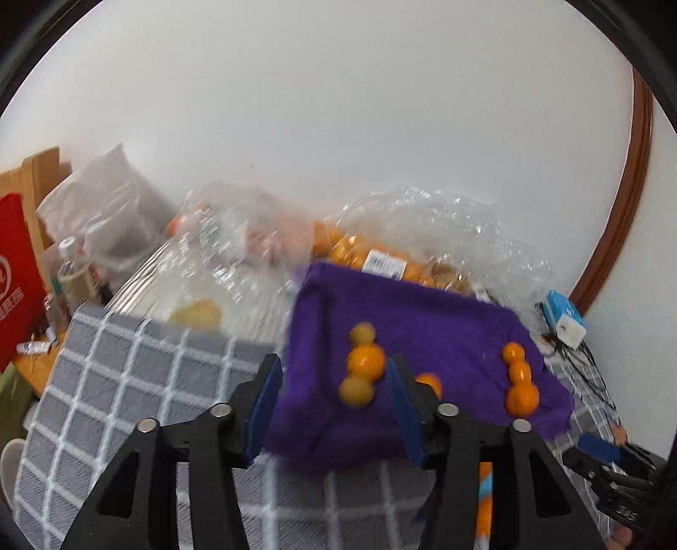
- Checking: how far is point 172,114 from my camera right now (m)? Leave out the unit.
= 0.320
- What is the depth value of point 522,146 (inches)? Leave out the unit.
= 13.3
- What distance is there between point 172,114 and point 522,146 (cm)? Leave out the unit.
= 65.9
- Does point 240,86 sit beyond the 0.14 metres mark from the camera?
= yep
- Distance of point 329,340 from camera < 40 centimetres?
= yep
